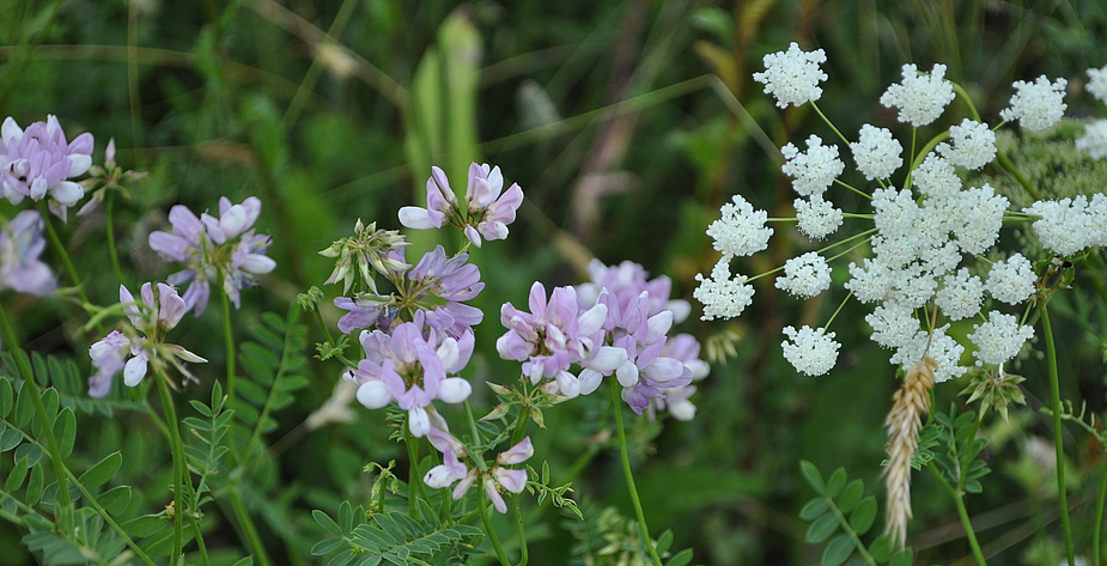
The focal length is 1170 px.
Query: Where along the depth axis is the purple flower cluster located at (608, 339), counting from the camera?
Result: Approximately 252 mm
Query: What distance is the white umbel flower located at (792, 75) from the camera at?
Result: Approximately 241 mm
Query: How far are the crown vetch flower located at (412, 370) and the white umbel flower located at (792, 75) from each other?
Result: Approximately 98 mm
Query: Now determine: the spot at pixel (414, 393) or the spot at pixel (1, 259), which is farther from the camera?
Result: The spot at pixel (414, 393)
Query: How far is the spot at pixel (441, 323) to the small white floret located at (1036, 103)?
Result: Approximately 133 mm
